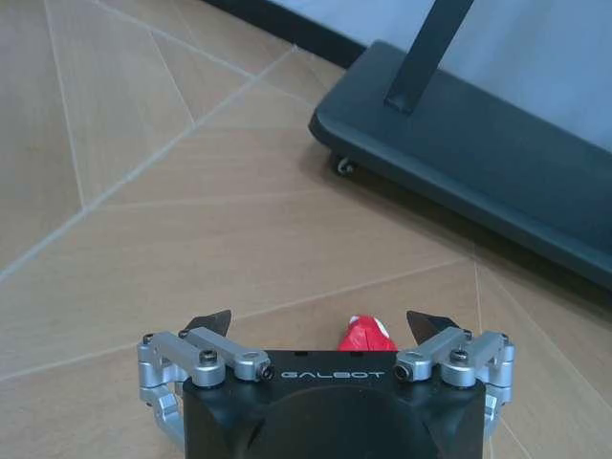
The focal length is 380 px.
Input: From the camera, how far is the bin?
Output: no bin in this image
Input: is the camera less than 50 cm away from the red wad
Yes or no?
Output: yes
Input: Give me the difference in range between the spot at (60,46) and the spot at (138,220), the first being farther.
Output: 15.5 cm
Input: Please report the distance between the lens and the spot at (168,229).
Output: 34.7 cm
